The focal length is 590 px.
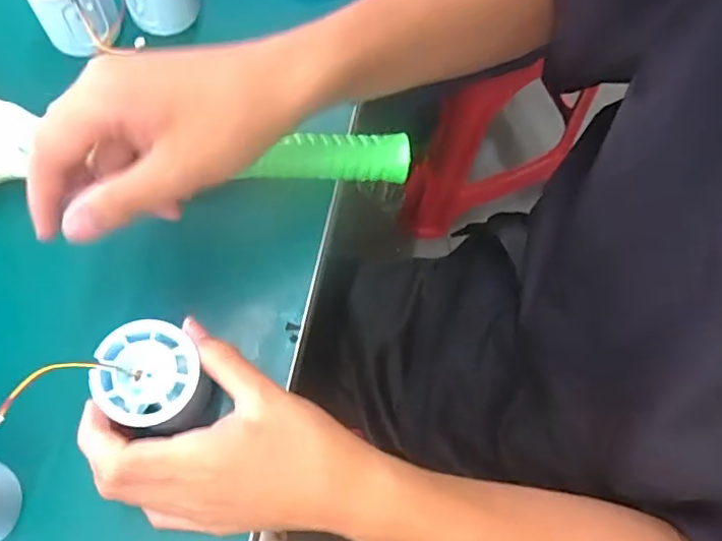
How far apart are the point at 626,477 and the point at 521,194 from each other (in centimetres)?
85.9

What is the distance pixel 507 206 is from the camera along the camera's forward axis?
3.868 feet

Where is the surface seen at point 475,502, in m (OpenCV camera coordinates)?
(0.061, 0.126, 0.303)

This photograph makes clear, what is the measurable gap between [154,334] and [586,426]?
11.07 inches

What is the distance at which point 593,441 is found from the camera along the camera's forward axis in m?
0.381

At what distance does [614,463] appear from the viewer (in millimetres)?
360

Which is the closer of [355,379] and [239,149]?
[239,149]

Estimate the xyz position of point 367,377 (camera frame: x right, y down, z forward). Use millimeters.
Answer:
(5, 97, 509)

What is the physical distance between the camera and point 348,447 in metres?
0.294

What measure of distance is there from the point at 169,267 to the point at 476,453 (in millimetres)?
272

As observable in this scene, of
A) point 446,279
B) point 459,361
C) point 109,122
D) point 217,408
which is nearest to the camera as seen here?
point 109,122

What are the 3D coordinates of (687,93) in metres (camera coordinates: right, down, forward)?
(0.136, -0.071, 0.267)

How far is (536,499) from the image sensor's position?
33.3 cm

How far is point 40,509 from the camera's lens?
1.064ft

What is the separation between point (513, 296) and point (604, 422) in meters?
0.144

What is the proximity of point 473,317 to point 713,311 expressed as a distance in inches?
9.20

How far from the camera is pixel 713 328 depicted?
0.888 feet

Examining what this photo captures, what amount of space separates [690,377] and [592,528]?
0.334ft

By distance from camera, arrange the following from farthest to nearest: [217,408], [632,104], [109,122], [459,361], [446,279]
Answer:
[446,279] → [459,361] → [217,408] → [632,104] → [109,122]

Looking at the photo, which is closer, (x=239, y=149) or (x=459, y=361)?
(x=239, y=149)

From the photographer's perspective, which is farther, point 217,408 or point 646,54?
point 217,408

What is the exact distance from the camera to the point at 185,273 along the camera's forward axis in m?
0.429

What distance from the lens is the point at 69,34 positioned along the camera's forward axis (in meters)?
0.411
